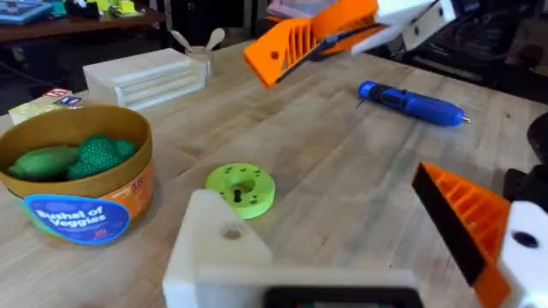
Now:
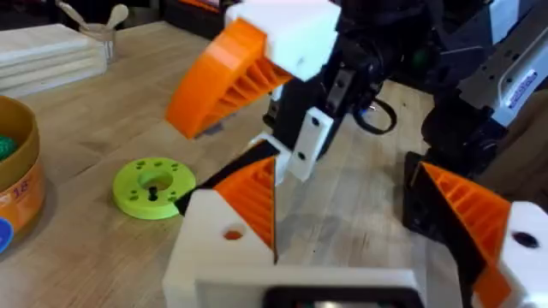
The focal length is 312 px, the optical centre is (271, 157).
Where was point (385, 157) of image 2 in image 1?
[480, 174]
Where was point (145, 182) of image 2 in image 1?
[232, 185]
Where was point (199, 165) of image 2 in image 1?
[279, 173]
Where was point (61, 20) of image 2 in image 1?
[170, 44]
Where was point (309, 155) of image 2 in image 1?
moved
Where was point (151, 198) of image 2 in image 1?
[235, 199]
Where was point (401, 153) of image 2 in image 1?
[500, 170]
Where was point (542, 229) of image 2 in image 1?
on the gripper
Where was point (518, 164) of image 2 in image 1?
out of view
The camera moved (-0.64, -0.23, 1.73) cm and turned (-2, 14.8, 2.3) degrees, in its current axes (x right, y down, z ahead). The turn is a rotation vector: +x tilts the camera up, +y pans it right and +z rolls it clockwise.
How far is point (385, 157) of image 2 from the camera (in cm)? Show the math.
Same point in image 1: (480, 174)
Lens distortion: small
With the camera's turn undone = (480, 174) rotated by (2, -14.8, -2.3) degrees = (379, 156)
Shift in x = 379 − 385 = -6 px, too small to triangulate
Depth ≈ 57.6 cm
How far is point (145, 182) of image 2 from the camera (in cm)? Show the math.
Same point in image 1: (232, 185)
Lens distortion: small
With the camera's turn undone = (232, 185) rotated by (2, -14.8, -2.3) degrees = (147, 179)
Shift in y = 179 − 182 = -3 px, too small to triangulate
Depth ≈ 37.6 cm
